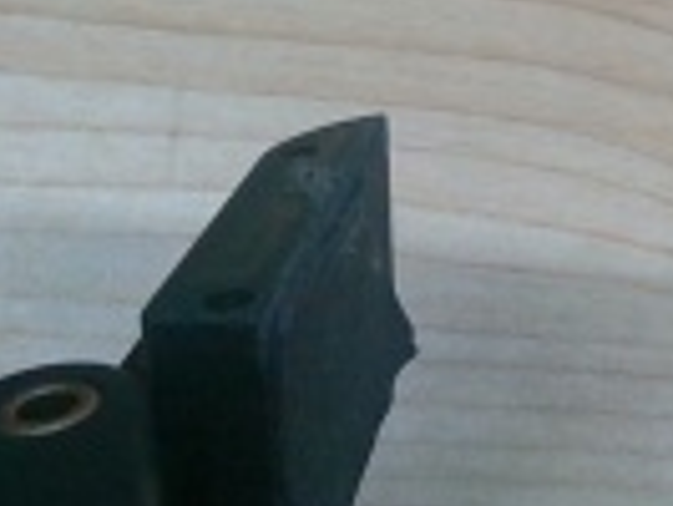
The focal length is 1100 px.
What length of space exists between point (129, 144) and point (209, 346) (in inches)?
3.54

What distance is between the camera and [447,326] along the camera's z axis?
14.9 cm

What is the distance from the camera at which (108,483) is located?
0.067 metres

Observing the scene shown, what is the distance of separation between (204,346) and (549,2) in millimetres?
120

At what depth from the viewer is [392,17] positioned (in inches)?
6.84

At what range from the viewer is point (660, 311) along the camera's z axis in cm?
15.1

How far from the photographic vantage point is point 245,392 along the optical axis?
7.6 cm

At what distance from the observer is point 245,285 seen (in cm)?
7.8

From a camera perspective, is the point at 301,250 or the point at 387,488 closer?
the point at 301,250

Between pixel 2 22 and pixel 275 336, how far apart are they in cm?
11.1

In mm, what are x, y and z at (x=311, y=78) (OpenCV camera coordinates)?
(-3, -26, 167)

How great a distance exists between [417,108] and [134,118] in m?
0.040

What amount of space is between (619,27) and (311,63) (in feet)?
0.168

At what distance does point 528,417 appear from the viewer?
14.3 centimetres

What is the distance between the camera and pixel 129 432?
0.071 meters

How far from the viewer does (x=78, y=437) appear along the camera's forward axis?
7.1 cm

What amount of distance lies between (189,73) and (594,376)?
7.3 centimetres

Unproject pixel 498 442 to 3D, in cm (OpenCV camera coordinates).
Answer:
(2.1, 2.4, 14.2)

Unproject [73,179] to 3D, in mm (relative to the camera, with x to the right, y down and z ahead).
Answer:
(-34, -10, 158)

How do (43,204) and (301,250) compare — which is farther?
(43,204)
